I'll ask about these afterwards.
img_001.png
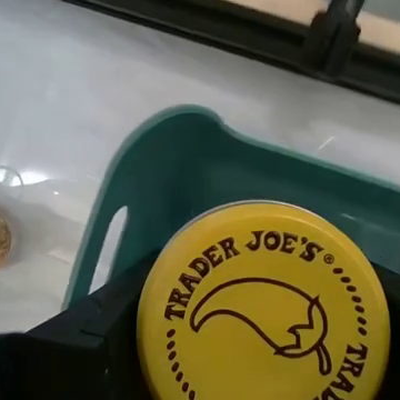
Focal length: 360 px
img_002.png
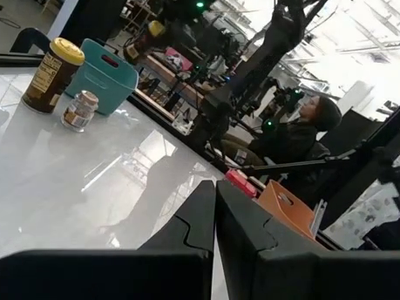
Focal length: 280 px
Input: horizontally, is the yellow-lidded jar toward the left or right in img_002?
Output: Left.
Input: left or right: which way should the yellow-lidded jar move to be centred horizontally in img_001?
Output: Left.
